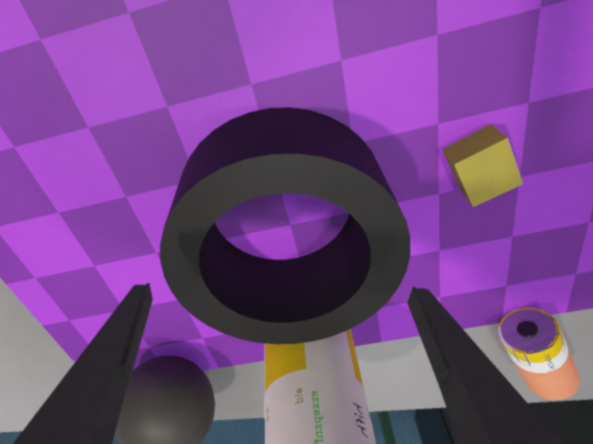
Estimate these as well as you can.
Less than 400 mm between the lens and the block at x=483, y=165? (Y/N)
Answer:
Y
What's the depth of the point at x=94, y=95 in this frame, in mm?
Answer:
177
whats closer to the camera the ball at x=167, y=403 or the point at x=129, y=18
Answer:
point at x=129, y=18
